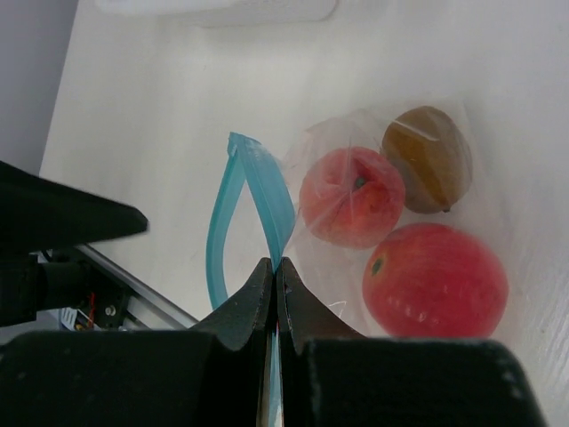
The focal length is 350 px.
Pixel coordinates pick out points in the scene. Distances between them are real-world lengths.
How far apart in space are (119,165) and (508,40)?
0.459 meters

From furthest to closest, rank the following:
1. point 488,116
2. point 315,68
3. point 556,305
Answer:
point 315,68 → point 488,116 → point 556,305

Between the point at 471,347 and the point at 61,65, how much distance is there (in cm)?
81.5

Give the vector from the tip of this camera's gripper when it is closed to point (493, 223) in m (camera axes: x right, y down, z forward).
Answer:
(0.149, -0.015, 0.090)

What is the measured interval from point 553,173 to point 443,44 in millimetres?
125

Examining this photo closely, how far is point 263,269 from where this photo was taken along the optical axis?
12.5 centimetres

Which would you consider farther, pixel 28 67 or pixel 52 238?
pixel 28 67

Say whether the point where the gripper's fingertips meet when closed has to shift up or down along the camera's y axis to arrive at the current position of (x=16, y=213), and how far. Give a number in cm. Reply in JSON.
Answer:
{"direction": "up", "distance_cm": 2.1}

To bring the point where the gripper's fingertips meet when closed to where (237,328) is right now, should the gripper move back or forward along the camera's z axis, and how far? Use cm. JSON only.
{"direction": "back", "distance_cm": 7.3}

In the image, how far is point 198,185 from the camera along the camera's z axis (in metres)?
0.396

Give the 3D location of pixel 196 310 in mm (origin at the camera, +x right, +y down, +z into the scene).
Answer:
(-96, 104, 383)

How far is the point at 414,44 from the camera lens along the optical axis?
0.277m

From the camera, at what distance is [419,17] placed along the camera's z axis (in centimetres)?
27.7

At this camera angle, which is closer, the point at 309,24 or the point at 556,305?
the point at 556,305

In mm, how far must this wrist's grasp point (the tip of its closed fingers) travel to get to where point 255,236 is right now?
199

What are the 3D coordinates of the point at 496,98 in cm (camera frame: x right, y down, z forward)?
(15.0, -8.4, 24.4)

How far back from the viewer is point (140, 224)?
0.479ft

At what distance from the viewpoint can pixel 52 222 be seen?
0.138m

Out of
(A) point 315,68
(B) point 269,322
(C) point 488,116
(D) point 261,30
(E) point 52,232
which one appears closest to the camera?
(B) point 269,322

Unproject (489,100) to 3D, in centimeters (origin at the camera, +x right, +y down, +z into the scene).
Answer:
(14.6, -8.2, 24.6)

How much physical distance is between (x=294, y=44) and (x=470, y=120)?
0.183m

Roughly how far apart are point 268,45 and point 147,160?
213 millimetres

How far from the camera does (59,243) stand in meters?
0.148

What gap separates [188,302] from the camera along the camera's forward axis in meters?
0.392

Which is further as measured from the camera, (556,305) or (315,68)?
(315,68)

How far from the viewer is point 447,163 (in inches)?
9.28

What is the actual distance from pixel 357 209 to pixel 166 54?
14.22 inches
